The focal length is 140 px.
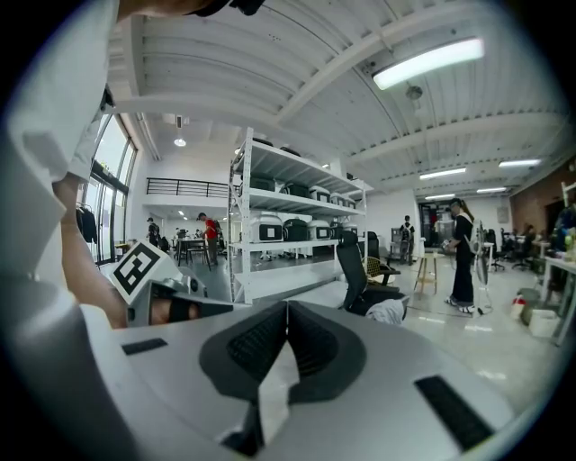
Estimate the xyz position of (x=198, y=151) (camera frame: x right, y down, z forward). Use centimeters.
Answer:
(-440.7, -392.7, 531.4)

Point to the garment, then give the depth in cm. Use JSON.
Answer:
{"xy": [388, 311], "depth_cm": 37.2}

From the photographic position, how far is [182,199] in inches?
210.30

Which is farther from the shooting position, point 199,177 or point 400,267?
point 199,177

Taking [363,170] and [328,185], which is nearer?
[328,185]

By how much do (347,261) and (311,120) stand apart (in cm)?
213.9

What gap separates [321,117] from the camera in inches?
67.40

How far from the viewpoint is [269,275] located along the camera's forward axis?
143.5cm

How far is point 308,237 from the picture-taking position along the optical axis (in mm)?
1602

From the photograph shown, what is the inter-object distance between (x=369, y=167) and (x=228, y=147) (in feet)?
20.705

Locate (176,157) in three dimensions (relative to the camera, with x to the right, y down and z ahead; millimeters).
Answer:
(-5338, -3586, 4879)

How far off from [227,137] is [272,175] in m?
4.527

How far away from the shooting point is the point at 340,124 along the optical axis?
1843 mm

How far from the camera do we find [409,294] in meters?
1.779

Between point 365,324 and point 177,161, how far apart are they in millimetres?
7986

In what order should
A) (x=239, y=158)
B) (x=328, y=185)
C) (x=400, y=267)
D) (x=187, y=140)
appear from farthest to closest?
1. (x=187, y=140)
2. (x=400, y=267)
3. (x=328, y=185)
4. (x=239, y=158)

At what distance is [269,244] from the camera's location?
1.090 m

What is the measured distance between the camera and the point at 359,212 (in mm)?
1914
